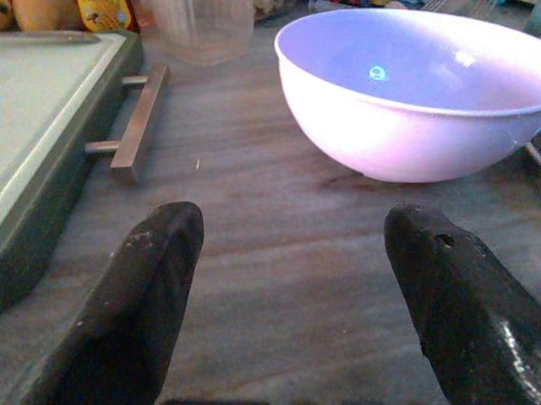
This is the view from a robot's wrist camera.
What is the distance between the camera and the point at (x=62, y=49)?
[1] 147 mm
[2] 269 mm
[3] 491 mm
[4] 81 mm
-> [2]
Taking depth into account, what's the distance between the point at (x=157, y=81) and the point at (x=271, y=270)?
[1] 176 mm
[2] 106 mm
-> [1]
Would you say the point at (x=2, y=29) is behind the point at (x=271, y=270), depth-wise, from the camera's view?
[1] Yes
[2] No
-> [1]
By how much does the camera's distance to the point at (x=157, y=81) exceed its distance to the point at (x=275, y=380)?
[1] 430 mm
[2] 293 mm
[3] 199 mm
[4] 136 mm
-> [4]
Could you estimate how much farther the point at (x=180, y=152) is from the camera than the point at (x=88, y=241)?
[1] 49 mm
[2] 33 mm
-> [1]
